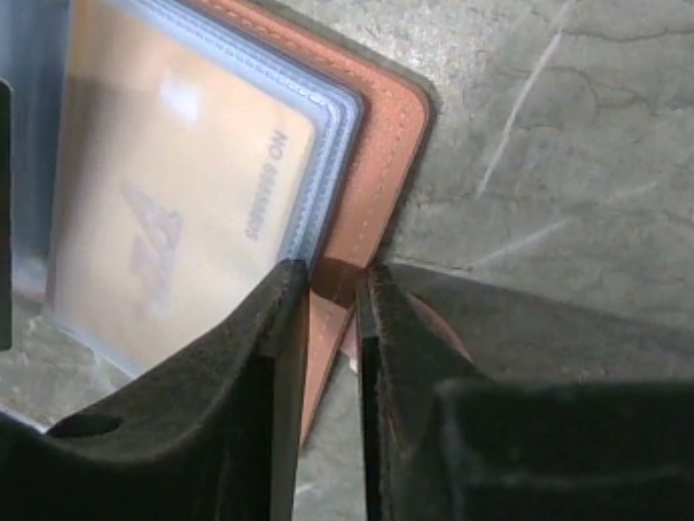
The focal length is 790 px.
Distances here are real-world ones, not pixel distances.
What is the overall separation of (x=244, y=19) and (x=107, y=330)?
0.09 meters

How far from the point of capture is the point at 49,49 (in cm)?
15.3

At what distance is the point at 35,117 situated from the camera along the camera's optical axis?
0.16 metres

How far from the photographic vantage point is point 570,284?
13.4cm

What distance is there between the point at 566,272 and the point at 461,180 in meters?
0.02

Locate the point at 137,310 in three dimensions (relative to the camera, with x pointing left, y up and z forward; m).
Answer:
(0.047, -0.011, 0.180)

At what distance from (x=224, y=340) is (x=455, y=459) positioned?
7.3 cm

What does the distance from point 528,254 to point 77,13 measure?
94 mm

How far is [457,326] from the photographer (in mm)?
151

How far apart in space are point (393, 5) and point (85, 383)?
5.91 inches

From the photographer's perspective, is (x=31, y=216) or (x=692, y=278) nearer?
(x=692, y=278)

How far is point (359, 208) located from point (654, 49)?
0.06 meters

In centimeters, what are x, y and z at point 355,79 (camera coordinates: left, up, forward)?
(-0.1, 3.0, 13.1)

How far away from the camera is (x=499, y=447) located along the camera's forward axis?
0.03 metres

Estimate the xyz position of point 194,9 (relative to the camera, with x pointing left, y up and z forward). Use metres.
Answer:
(0.027, 0.045, 0.137)

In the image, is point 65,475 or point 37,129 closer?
point 65,475

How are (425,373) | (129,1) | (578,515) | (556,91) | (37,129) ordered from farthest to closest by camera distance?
(37,129) → (129,1) → (556,91) → (425,373) → (578,515)

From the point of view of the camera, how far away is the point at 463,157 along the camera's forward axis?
0.430 ft

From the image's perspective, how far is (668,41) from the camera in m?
0.11

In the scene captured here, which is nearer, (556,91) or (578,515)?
(578,515)

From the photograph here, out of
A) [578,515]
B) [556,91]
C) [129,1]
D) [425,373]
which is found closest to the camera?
[578,515]

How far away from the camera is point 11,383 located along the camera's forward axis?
246mm

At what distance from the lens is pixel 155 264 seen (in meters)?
0.17
